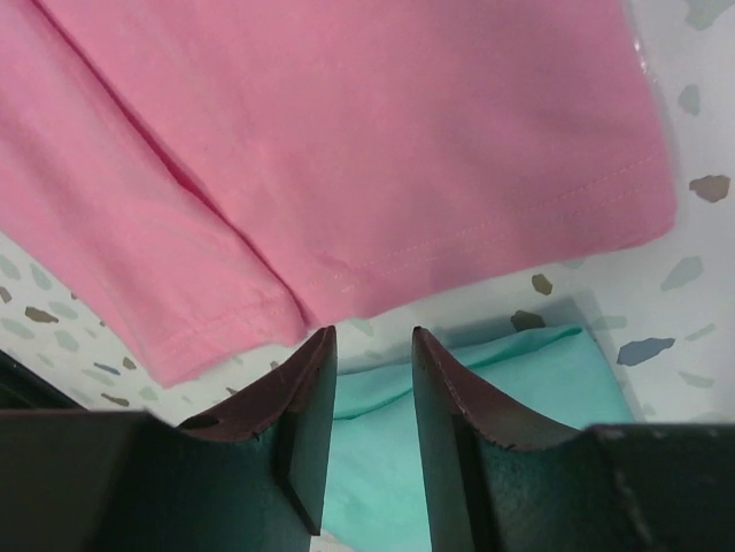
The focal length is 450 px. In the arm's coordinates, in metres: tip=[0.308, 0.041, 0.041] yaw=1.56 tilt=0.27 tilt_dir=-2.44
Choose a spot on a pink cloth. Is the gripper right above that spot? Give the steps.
Pink cloth: at (244, 175)
Spot straight below the gripper: (389, 274)
Offset right in the image ≈ -0.052 m
Offset up in the image ≈ 0.036 m
Image right, in the arm's axes = (cos(yaw), sin(yaw)) = (cos(1.56), sin(1.56)) = (0.011, 1.000)
Image up, in the arm's axes = (-sin(yaw), cos(yaw)) = (-1.000, 0.011)
Move = offset right × image right + offset up × image up = -0.052 × (0.011, 1.000) + 0.036 × (-1.000, 0.011) = (-0.037, -0.052) m
New position = tip + move = (0.308, 0.041) + (-0.037, -0.052) = (0.271, -0.011) m
Length of the move = √((-0.037)² + (-0.052)²) = 0.064 m
Lined up (within 0.02 m)? 0.064 ≥ 0.02, so no
